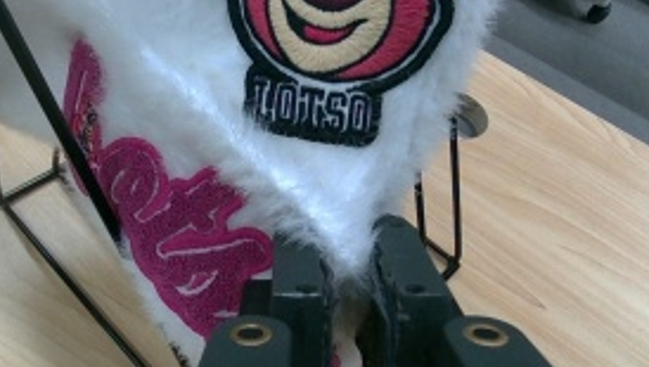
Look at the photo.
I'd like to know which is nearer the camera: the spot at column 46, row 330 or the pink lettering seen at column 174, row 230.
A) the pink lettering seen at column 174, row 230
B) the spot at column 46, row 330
A)
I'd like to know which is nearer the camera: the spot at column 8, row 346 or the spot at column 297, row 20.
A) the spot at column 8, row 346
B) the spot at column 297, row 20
B)
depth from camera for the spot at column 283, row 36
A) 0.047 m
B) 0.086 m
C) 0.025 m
B)
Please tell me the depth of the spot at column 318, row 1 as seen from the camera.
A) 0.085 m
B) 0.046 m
A)
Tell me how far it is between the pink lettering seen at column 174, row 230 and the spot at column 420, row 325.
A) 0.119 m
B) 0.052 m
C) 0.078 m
B)
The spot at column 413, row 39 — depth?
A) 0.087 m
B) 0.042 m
A)
